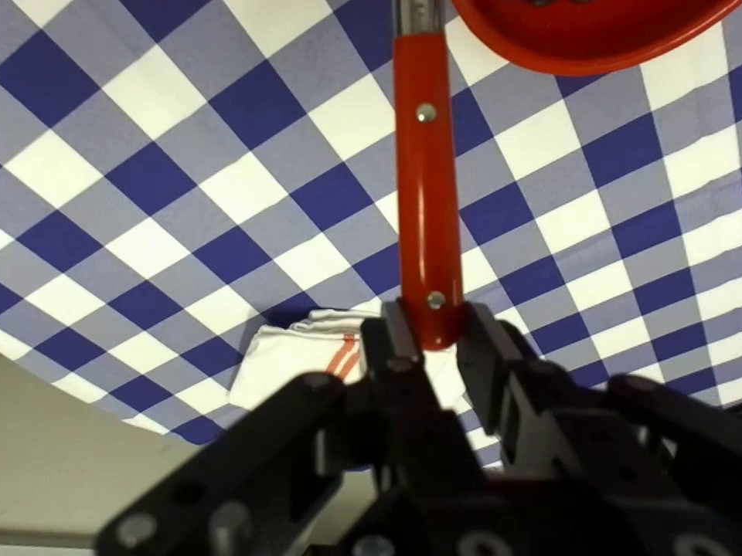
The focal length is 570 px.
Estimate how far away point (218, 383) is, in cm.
51.4
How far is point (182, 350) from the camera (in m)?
0.478
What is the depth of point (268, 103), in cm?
33.0
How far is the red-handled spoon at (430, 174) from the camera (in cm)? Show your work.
Real span ≈ 1.6 cm
Endpoints: (396, 176), (454, 173)
Apparent span = √((454 - 396)² + (176 - 173)²) = 58 px
Depth = focal length × real span / apparent span = 570 × 1.6 / 58 = 15.7 cm
